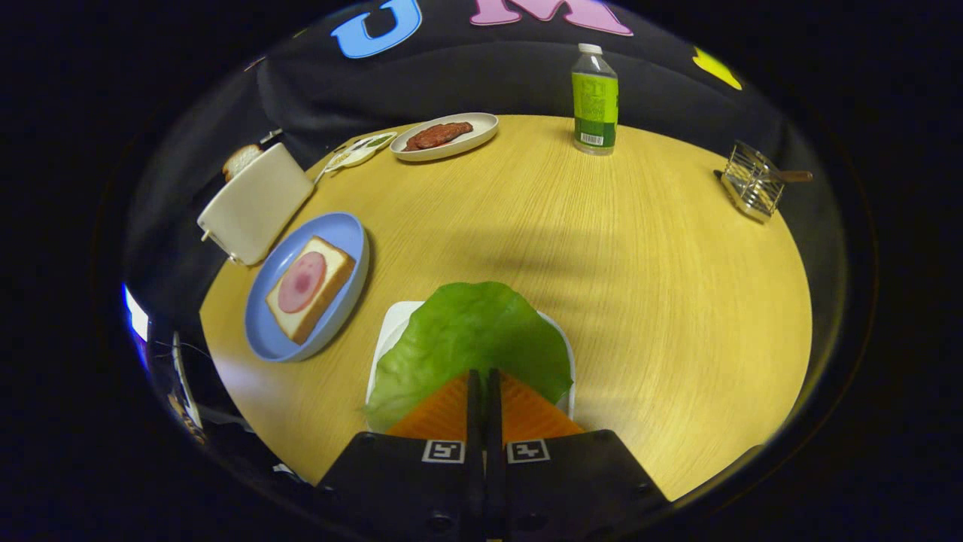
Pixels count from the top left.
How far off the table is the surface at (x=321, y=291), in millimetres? around 21 mm
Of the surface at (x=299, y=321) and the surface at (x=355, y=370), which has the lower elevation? the surface at (x=355, y=370)
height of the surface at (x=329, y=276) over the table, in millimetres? around 22 mm
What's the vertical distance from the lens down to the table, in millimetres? around 168 mm
